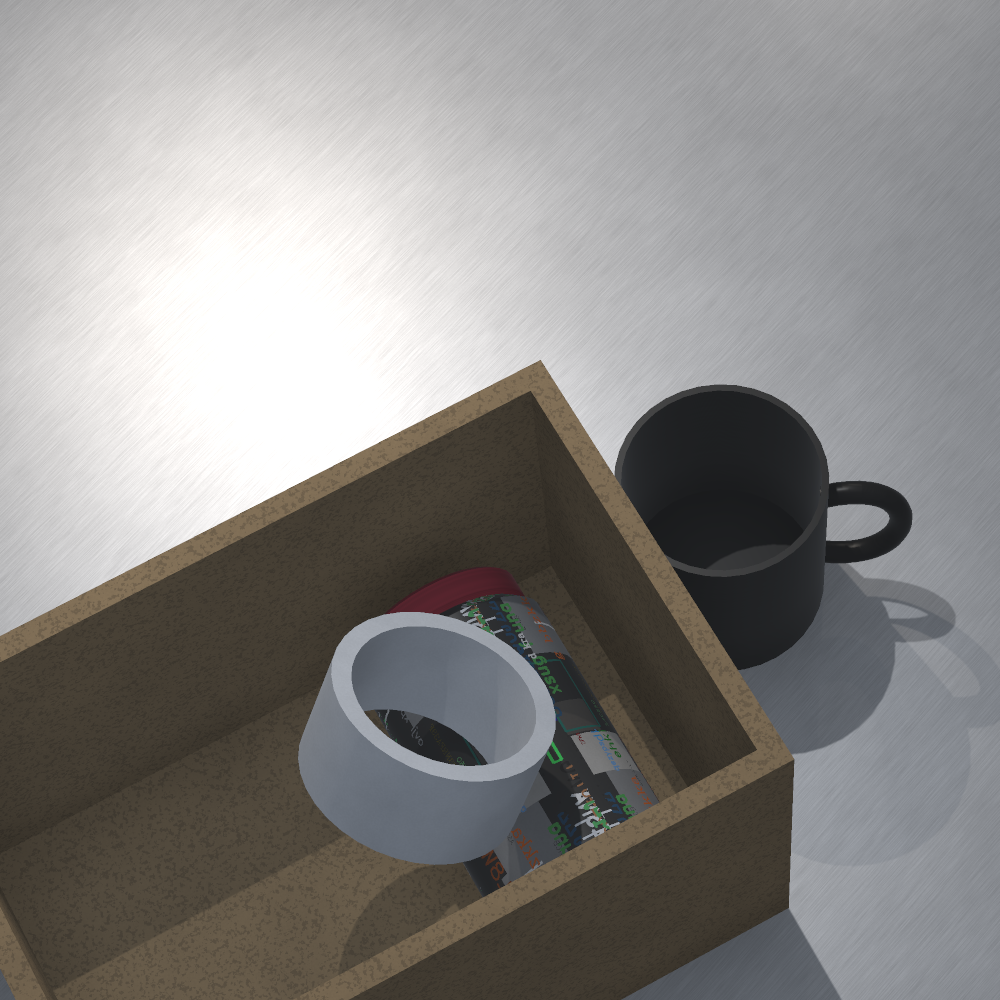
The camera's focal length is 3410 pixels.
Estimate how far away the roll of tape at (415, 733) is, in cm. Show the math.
True size ≈ 9.0 cm
Opposite edges: (318, 695), (533, 781)
Apparent size = √((533 − 318)² + (781 − 695)²) = 232 px
Distance from the camera = focal length × true size / apparent size = 3410 × 9.0 / 232 = 132.3 cm
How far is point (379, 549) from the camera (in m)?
1.421
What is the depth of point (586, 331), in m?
1.576
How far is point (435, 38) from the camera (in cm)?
165.3
